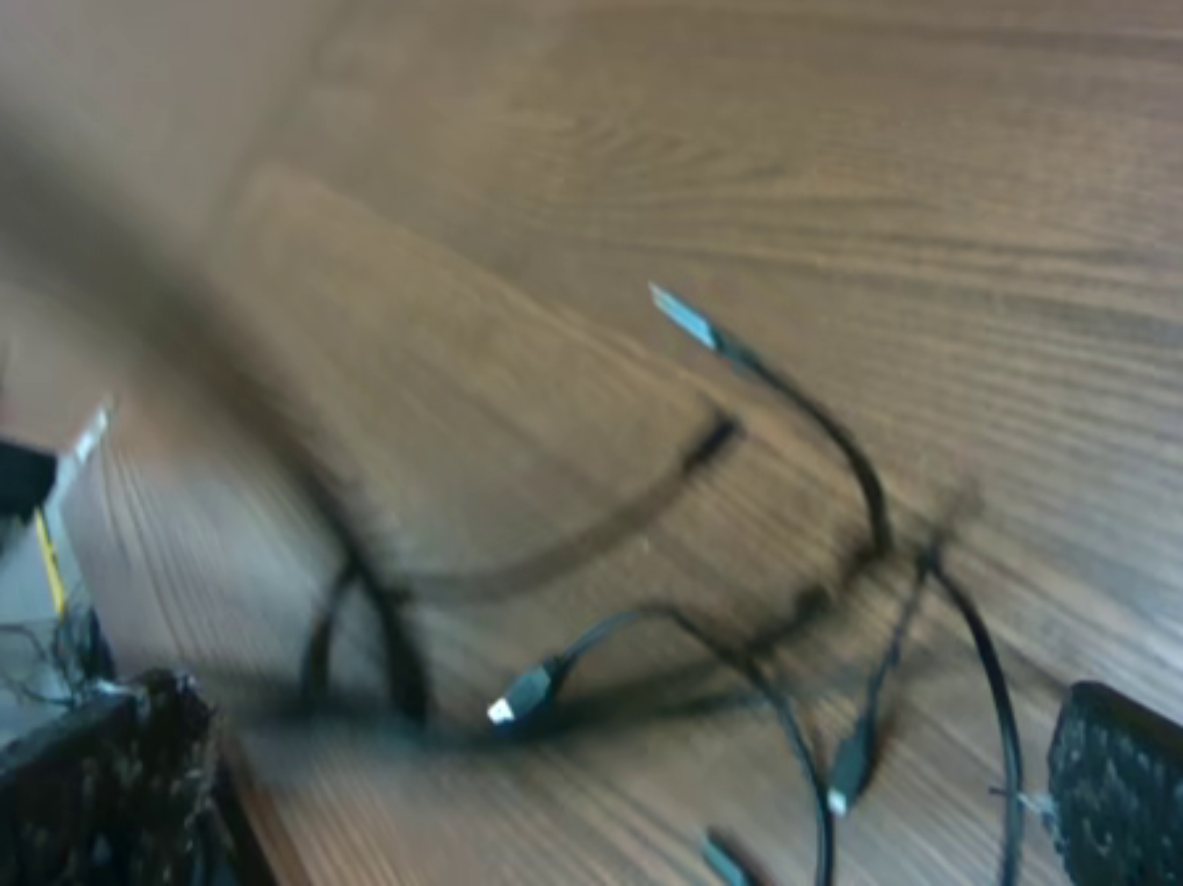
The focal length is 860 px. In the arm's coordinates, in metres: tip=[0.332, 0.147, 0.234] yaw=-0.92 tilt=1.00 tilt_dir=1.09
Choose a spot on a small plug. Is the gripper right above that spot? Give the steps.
Small plug: pixel (854, 752)
Going straight down, the gripper lands at: (1057, 778)
Error right in the image ≈ -0.070 m
Error up in the image ≈ 0.011 m
Image right, in the arm's axes = (cos(yaw), sin(yaw)) = (cos(-0.92), sin(-0.92)) = (0.606, -0.796)
Image up, in the arm's axes = (-sin(yaw), cos(yaw)) = (0.796, 0.606)
Move = error right * image right + error up * image up = -0.070 * (0.606, -0.796) + 0.011 * (0.796, 0.606) = (-0.034, 0.062) m
New position = tip + move = (0.332, 0.147) + (-0.034, 0.062) = (0.298, 0.209) m
Length of the move = sqrt((-0.034)^2 + 0.062^2) = 0.071 m
Lined up (within 0.02 m)? 0.071 >= 0.02, so no
